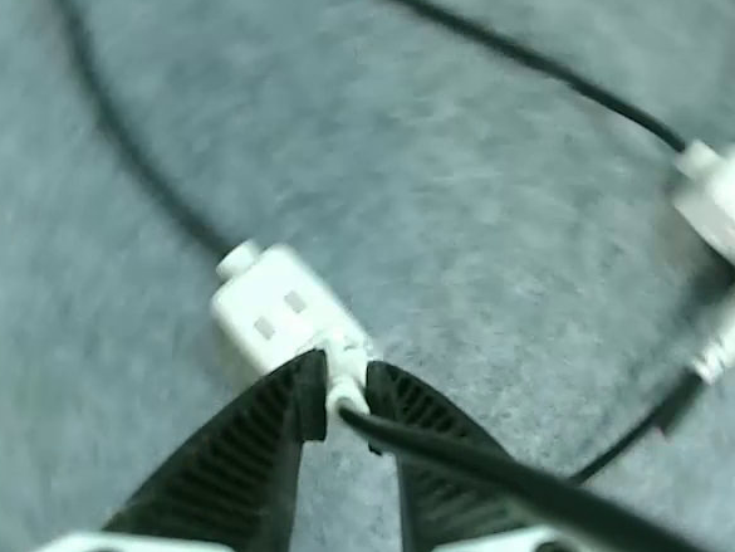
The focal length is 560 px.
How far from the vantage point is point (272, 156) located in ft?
0.608

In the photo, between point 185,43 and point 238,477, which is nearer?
point 238,477

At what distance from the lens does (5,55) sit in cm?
18.4

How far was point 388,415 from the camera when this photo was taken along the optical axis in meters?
0.111

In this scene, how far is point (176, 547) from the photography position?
7.5 centimetres

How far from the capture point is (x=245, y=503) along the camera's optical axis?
3.42 inches

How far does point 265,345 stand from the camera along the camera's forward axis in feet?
0.542

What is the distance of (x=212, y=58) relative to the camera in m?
0.185

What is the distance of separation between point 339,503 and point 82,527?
81 mm

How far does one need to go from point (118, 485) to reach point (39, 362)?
46 mm

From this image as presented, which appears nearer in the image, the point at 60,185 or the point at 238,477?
the point at 238,477

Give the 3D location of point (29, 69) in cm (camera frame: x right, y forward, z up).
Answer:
(-10.8, 18.4, 6.6)

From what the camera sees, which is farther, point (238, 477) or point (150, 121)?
point (150, 121)

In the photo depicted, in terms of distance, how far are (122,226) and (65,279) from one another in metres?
0.024

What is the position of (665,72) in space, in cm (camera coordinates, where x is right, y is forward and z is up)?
(10.1, 18.9, 6.9)

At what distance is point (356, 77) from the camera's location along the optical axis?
18.6 cm

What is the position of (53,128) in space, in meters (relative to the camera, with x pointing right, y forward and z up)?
(-0.100, 0.184, 0.047)

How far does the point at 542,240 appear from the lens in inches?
7.38

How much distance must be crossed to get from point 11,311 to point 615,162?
0.653 ft
